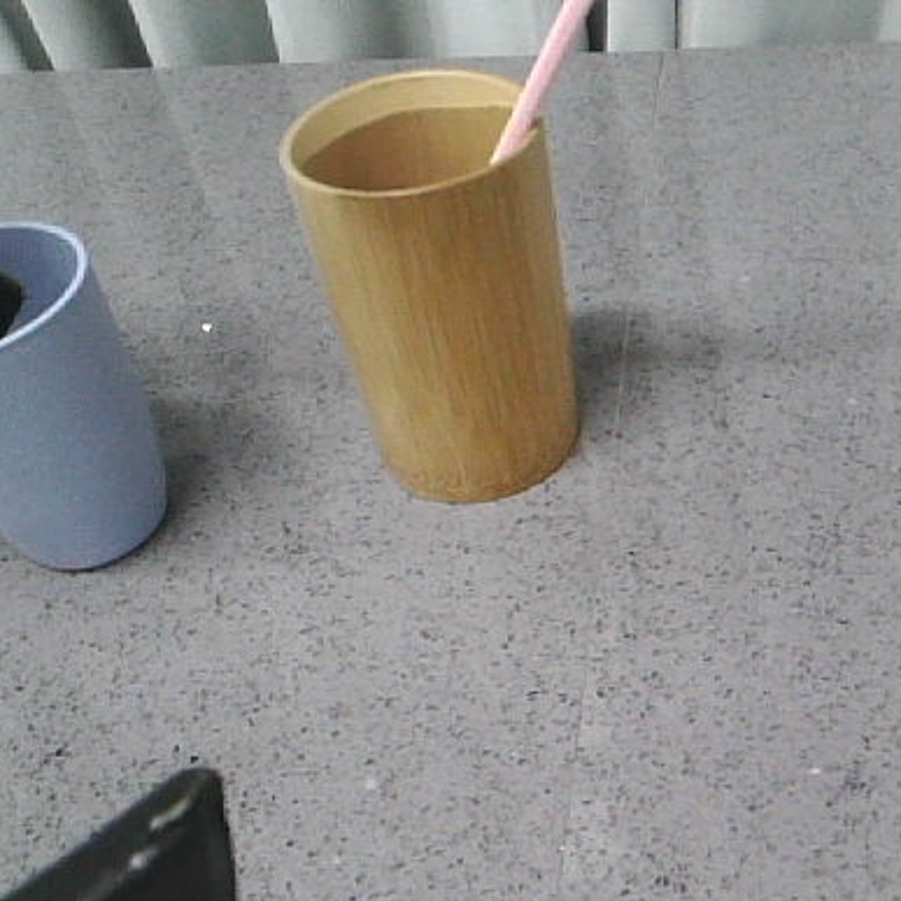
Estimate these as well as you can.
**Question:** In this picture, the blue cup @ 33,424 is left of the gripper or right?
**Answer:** left

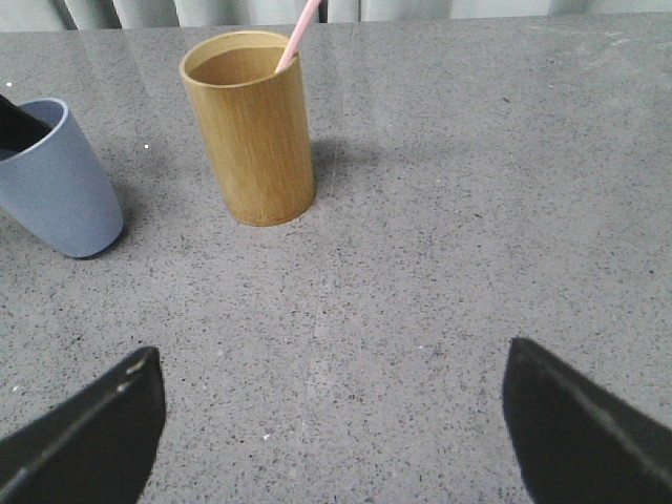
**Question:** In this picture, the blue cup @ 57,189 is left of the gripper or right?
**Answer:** left

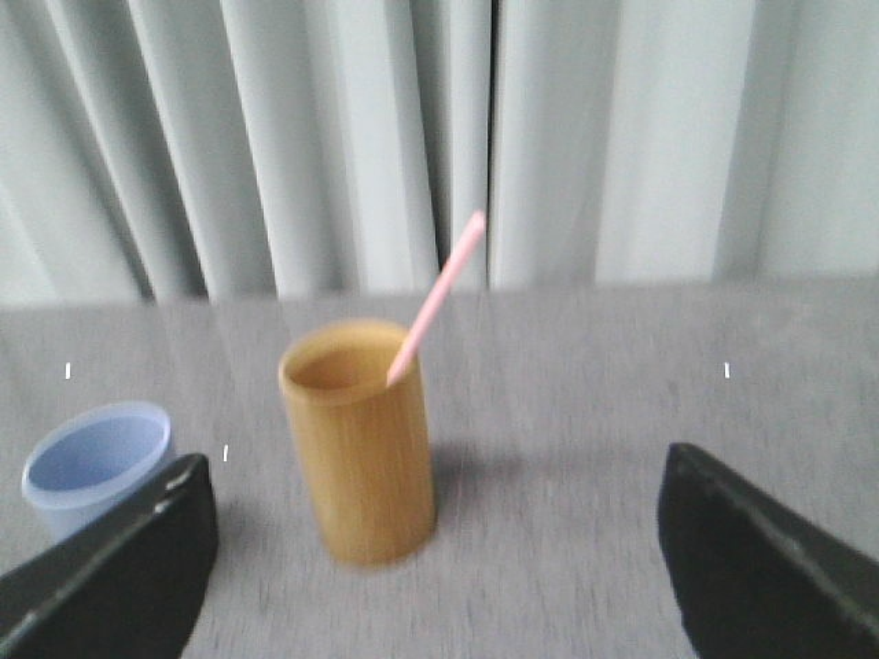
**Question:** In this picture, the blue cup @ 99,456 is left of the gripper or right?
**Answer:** left

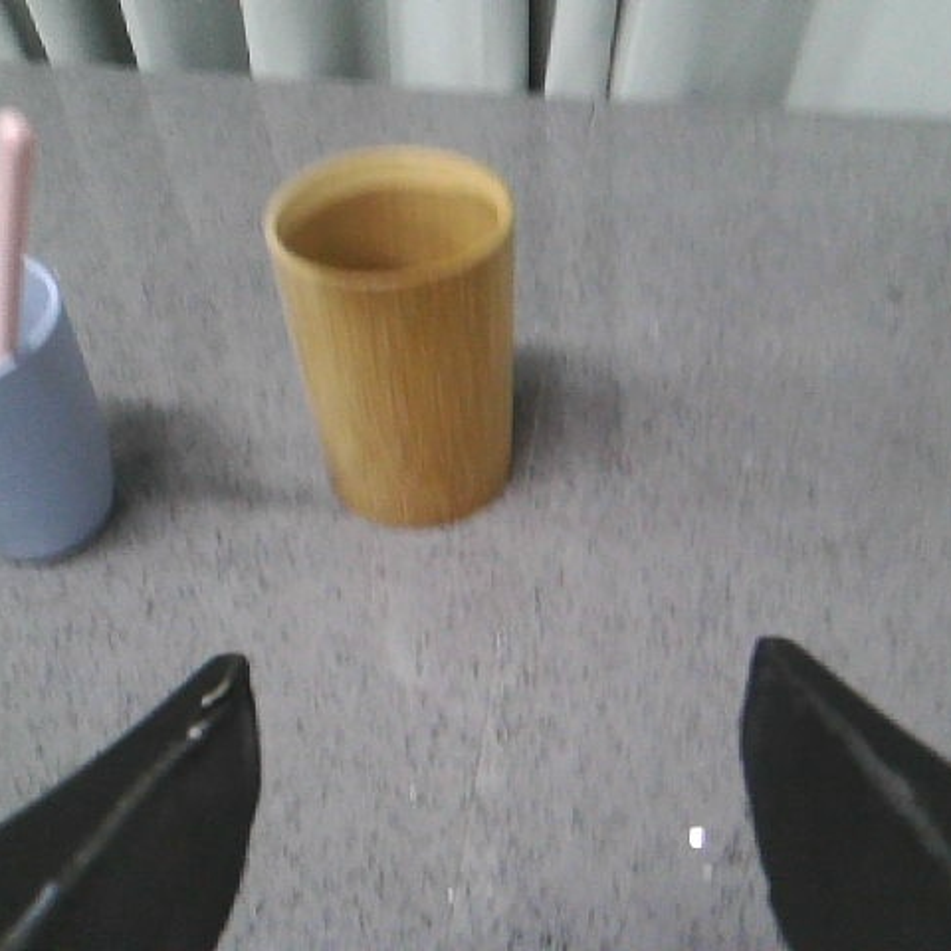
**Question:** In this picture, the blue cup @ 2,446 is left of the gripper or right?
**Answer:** left

